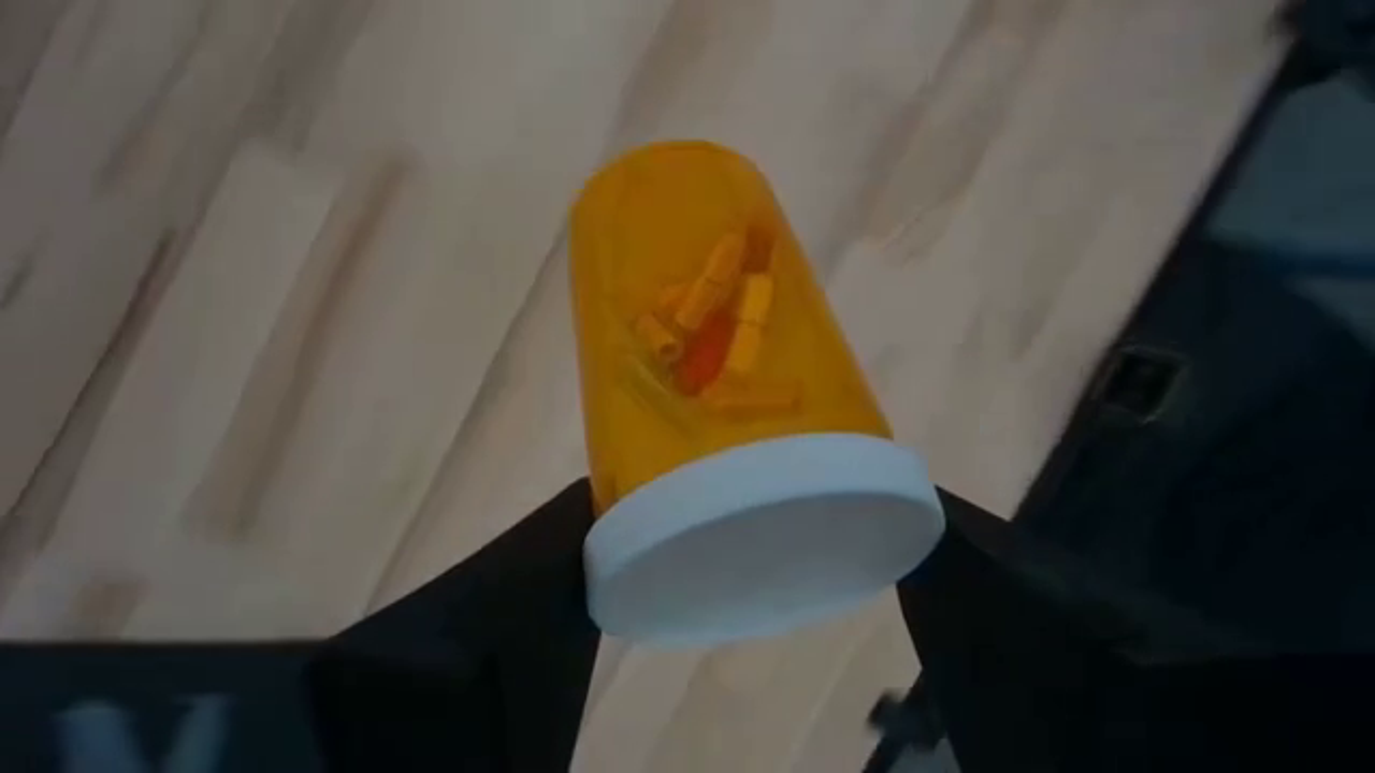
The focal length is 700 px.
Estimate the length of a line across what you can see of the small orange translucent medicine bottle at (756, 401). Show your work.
Actual span: about 7.3 cm
Edges: (745, 160), (768, 632)
Span in pixels = sqrt((768 - 745)^2 + (632 - 160)^2) = 473 px
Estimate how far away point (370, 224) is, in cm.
31.2
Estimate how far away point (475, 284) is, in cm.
33.1
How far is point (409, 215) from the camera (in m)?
0.316
